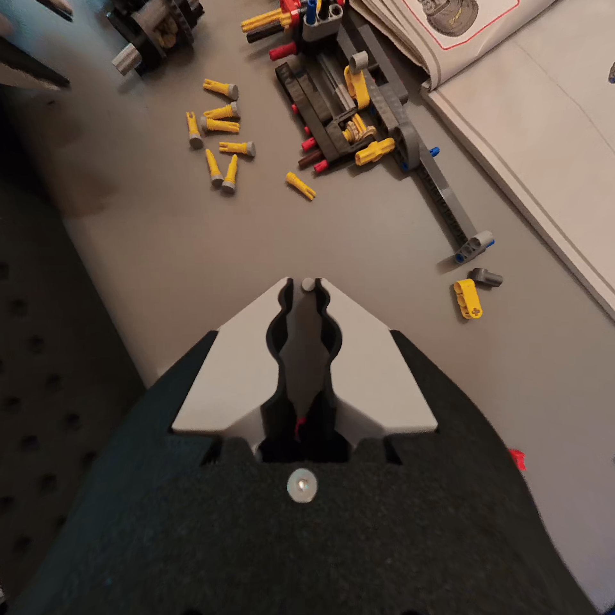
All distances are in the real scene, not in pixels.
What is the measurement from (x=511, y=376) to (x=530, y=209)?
0.332ft

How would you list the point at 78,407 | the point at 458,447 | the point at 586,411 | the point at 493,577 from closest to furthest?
1. the point at 493,577
2. the point at 458,447
3. the point at 78,407
4. the point at 586,411

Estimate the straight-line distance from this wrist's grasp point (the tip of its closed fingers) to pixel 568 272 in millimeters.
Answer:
161

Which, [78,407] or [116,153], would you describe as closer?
[78,407]

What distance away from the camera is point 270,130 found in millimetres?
163

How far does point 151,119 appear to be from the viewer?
0.162 metres

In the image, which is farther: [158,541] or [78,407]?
[78,407]

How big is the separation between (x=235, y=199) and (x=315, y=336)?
0.321 ft

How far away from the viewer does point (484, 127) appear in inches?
6.27

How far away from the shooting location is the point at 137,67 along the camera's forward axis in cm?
15.9

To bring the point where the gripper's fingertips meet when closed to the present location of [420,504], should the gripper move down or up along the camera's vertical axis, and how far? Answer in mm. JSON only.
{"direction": "down", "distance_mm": 51}

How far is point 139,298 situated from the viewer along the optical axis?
0.155 metres

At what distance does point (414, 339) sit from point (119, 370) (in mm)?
167

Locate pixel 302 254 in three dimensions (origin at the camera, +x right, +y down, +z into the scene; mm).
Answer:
(-3, -33, 158)

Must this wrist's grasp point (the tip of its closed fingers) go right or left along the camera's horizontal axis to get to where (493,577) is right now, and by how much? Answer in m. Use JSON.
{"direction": "right", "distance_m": 0.029}

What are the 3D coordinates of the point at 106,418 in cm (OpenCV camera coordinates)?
(-10.2, 5.7, 13.1)

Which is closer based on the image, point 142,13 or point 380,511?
point 380,511

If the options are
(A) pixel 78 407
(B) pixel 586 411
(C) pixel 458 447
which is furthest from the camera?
(B) pixel 586 411

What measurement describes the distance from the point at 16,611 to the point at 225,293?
0.129 m

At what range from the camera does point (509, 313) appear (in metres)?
0.156

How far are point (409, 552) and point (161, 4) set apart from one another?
0.819 feet

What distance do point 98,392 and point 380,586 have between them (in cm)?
15.1

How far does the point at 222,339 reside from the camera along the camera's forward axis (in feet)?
0.299

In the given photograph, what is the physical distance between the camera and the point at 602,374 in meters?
0.154

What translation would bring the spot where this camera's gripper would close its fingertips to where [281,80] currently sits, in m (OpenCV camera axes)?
(-0.015, -0.125, 0.007)

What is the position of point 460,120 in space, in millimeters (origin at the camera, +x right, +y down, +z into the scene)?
(94, -115, 159)

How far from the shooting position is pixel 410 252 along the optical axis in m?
0.159
